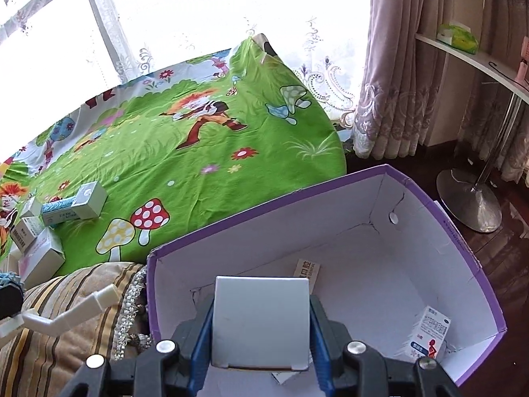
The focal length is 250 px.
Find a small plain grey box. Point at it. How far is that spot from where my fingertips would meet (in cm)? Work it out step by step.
Where the fingertips would meet: pixel (264, 303), depth ≈ 12.9 cm
Small plain grey box: pixel (262, 316), depth ≈ 9.6 cm
Forward = object depth - fingertip depth = 9.6 - 12.9 = -3.3 cm
Right of the fingertips ≈ -0.1 cm
Down from the fingertips ≈ -0.4 cm
Straight-line distance = √(forward² + right² + down²) = √((-3.3)² + (-0.1)² + (-0.4)²) = 3.3 cm
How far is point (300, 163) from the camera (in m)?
0.29
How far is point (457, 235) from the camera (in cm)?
19.7
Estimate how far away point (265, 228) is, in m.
0.28
